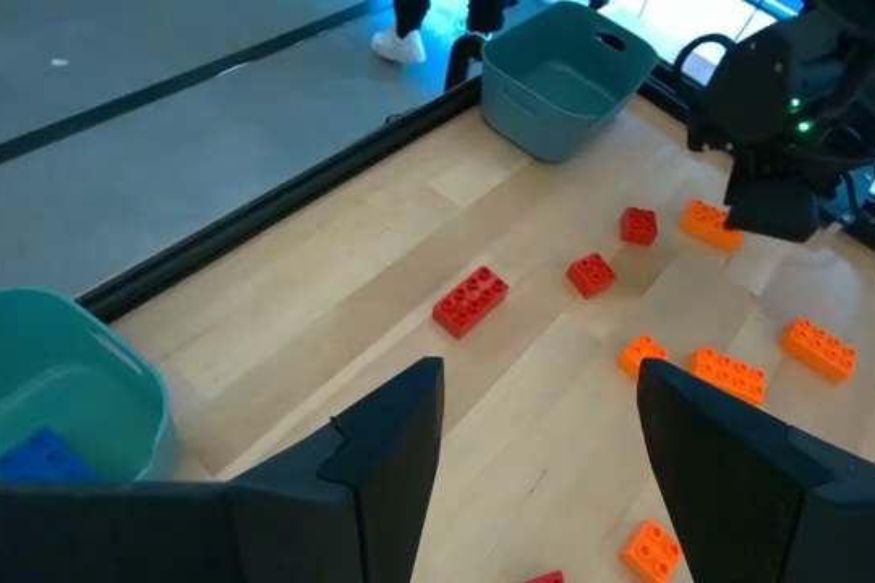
**Question:** TCP to the blue block at pixel (42, 459), side/vertical/depth components (cm)? Format: JSON Count right and down and forward as positive.
**Answer:** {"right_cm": -28.0, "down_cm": 14.3, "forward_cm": 16.3}

